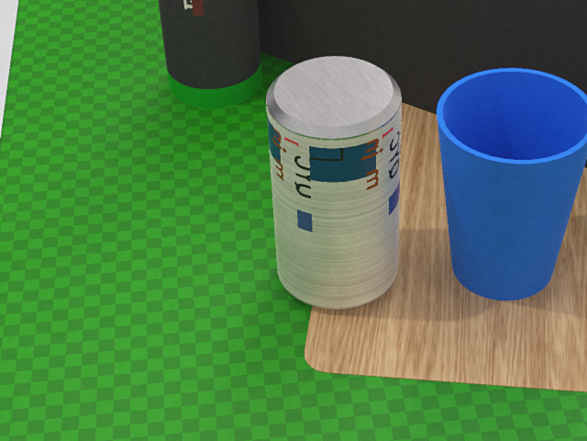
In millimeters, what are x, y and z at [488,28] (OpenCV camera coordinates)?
(113, -111, 747)

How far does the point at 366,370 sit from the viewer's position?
653 mm

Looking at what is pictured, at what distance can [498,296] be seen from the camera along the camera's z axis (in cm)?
68.4

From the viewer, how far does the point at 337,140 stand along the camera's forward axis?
605 mm

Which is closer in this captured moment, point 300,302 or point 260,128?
point 300,302

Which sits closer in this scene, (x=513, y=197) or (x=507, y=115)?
(x=513, y=197)

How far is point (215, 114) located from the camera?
32.30 inches

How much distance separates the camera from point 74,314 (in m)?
0.69

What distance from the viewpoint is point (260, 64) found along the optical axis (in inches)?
33.05

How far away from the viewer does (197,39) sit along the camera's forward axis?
31.16 inches

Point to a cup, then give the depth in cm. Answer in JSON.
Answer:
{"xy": [507, 195], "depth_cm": 62.6}

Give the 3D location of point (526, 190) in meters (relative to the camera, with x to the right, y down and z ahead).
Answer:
(0.113, -0.014, 0.622)

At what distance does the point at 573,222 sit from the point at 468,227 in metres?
0.10

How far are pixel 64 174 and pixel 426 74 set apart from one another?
0.753ft

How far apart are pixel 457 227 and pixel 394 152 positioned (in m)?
0.06

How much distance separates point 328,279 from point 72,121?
0.789ft

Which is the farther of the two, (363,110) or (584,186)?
(584,186)

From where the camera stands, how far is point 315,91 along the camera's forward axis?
62.6cm
